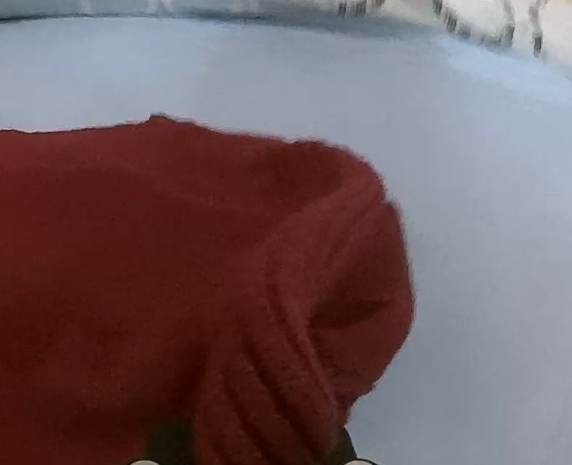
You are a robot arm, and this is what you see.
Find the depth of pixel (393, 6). 48.7 cm
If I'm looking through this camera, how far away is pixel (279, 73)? 39.6 cm
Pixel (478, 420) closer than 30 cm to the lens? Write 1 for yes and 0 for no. 1
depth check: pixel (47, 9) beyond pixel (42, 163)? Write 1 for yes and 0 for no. 1
